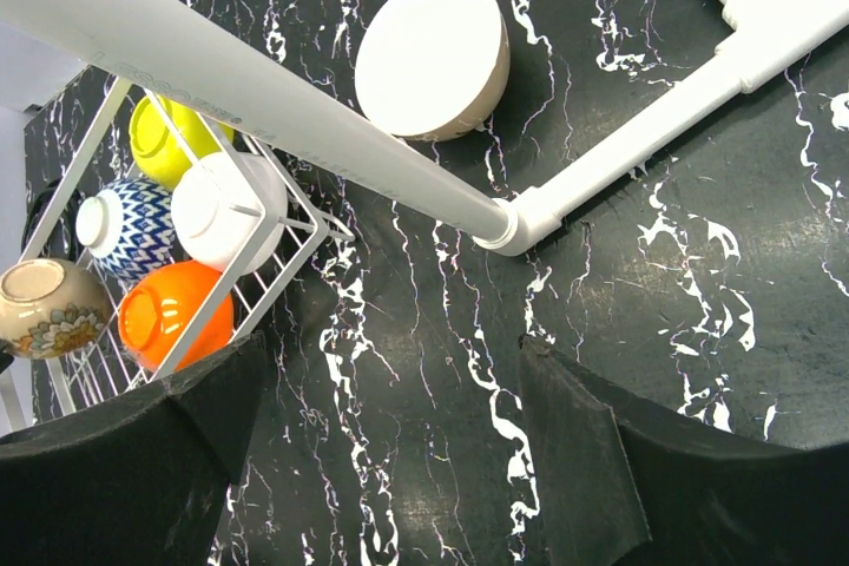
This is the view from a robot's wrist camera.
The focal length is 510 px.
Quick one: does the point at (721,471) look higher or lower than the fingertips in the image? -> Lower.
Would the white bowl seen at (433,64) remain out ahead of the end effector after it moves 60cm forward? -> No.
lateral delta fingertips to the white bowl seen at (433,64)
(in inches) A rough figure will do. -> Right: 1in.
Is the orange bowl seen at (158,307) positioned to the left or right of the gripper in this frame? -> Left.
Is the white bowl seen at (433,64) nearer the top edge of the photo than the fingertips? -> Yes.
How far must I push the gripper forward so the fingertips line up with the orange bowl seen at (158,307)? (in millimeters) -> Approx. 184mm.
